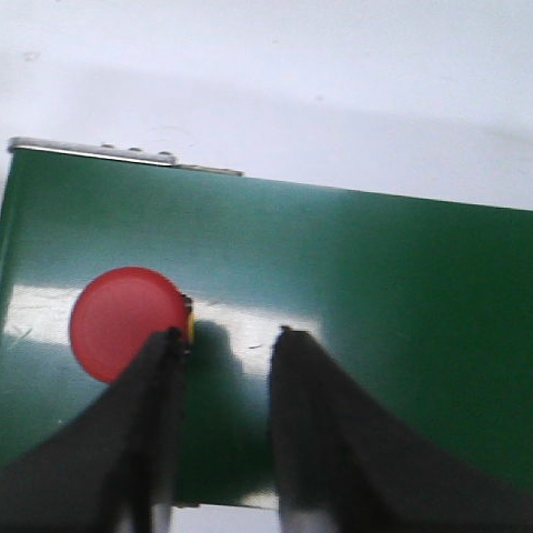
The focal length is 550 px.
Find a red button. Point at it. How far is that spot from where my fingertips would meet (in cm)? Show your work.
Where the fingertips would meet: at (226, 399), depth ≈ 11.6 cm
Red button: at (130, 304), depth ≈ 15.2 cm
Forward = object depth - fingertip depth = 15.2 - 11.6 = 3.6 cm
Right of the fingertips ≈ -2.7 cm
Down from the fingertips ≈ -1.6 cm
Straight-line distance = sqrt(forward^2 + right^2 + down^2) = sqrt(3.6^2 + (-2.7)^2 + (-1.6)^2) = 4.8 cm
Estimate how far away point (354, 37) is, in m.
0.358
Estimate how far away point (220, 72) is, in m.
0.347
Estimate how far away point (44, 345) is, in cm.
24.4
